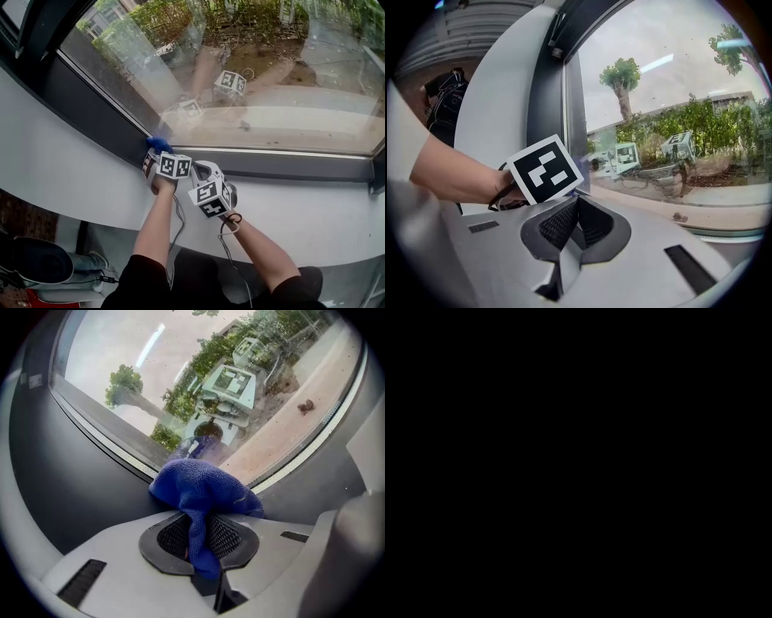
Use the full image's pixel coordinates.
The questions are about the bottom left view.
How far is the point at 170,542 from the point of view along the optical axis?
6.2 centimetres

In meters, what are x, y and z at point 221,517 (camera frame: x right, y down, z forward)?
(0.024, 0.050, 0.075)

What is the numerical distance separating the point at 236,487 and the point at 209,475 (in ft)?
0.10

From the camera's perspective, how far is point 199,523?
0.08 metres

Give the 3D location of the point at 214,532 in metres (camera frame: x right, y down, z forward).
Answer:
(0.019, 0.069, 0.078)

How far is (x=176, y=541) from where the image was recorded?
0.07 metres

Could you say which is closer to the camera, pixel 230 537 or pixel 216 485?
pixel 230 537

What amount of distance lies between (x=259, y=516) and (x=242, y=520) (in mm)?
37

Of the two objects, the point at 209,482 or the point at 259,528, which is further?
the point at 209,482

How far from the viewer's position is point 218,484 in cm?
8.3

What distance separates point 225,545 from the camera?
0.201 feet

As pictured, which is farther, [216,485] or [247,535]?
[216,485]

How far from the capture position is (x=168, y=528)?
0.06 meters

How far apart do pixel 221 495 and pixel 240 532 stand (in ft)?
0.13

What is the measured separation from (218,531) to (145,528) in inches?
2.47

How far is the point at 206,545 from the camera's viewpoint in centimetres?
8.3

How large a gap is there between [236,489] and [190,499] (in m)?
0.05

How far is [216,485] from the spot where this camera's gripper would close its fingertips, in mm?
43

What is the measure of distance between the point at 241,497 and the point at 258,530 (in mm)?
39

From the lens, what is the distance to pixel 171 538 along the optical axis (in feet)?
0.21

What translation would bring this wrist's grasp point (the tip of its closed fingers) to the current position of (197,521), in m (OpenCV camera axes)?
(-0.005, 0.007, -0.027)

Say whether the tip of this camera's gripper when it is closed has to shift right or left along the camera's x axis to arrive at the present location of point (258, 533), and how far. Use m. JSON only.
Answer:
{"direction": "right", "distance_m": 0.032}

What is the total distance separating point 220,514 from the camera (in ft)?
0.27

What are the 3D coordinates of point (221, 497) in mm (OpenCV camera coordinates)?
(27, 35, 88)
